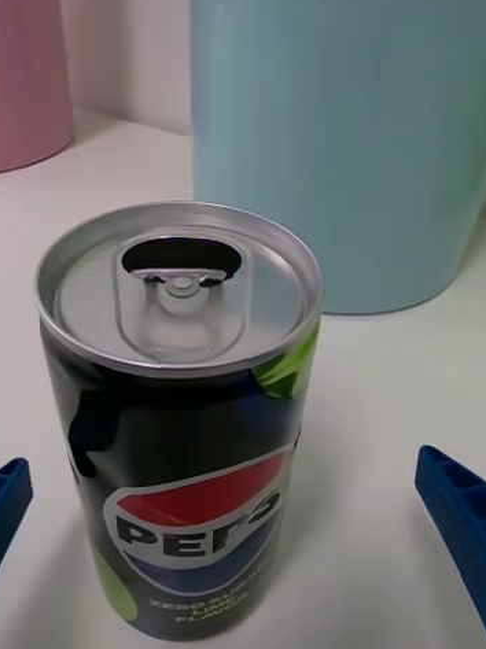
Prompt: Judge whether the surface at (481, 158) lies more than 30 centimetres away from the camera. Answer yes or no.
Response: No

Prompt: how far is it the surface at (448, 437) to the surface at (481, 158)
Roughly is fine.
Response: 12 centimetres

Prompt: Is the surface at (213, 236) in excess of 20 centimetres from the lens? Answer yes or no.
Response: No

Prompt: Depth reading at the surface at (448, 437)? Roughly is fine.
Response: 20 centimetres

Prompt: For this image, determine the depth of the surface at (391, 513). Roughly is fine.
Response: 18 centimetres

